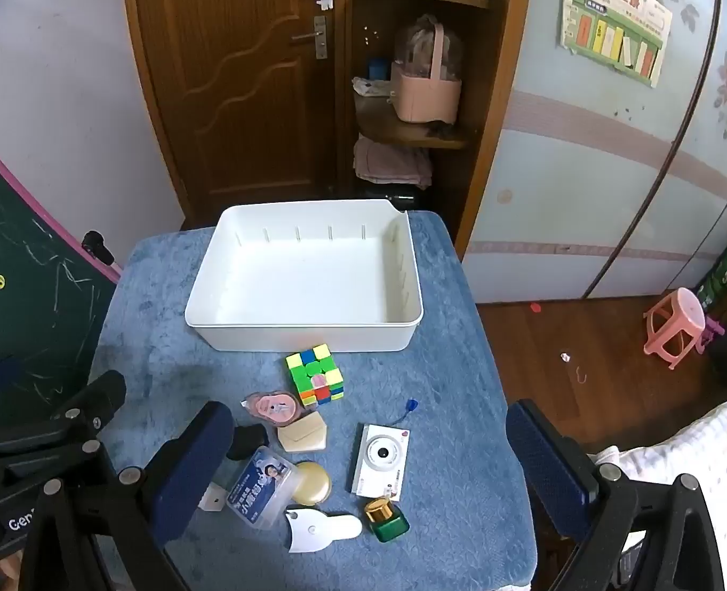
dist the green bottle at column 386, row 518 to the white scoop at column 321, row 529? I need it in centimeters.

7.4

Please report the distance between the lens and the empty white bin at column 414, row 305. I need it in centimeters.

42.4

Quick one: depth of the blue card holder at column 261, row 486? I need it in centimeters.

30.1

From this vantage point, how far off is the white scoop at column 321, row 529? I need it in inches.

11.5

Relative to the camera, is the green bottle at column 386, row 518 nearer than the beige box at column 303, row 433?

yes

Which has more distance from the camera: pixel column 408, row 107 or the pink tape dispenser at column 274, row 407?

pixel column 408, row 107

